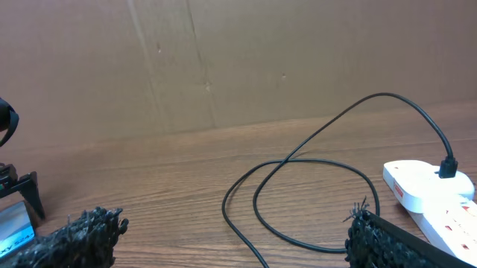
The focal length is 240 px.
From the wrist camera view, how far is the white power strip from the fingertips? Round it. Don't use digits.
eleven inches
